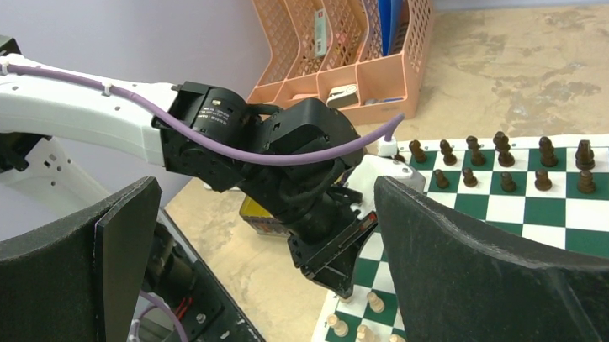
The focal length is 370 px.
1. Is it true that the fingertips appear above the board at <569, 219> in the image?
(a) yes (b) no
(a)
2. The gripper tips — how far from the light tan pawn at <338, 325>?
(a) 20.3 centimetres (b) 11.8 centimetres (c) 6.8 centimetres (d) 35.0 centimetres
(d)
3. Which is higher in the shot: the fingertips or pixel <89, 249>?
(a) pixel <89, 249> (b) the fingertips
(b)
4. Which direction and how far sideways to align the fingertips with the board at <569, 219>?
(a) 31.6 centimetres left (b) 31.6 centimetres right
(b)
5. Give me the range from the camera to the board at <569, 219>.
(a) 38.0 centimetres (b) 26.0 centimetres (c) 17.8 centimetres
(a)
